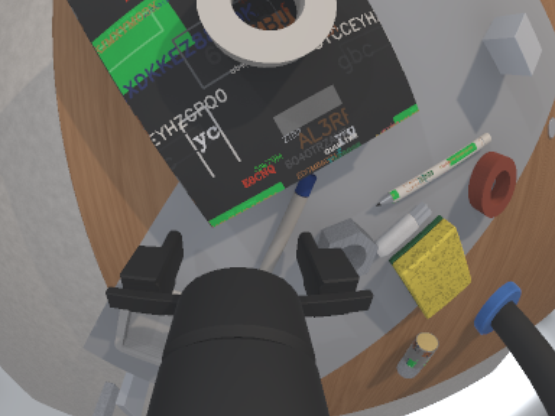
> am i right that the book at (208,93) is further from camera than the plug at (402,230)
No
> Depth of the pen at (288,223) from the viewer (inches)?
The depth of the pen at (288,223) is 6.7 inches.
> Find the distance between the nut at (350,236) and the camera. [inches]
The distance from the camera to the nut at (350,236) is 6.6 inches.
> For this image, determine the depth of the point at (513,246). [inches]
The point at (513,246) lies at roughly 9.6 inches from the camera.
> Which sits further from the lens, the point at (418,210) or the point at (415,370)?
Between the point at (415,370) and the point at (418,210), the more distant from the lens is the point at (415,370).
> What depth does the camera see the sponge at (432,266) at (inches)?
From the viewpoint of this photo, the sponge at (432,266) is 7.4 inches away.
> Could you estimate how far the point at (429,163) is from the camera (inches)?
The image puts the point at (429,163) at a depth of 7.0 inches.
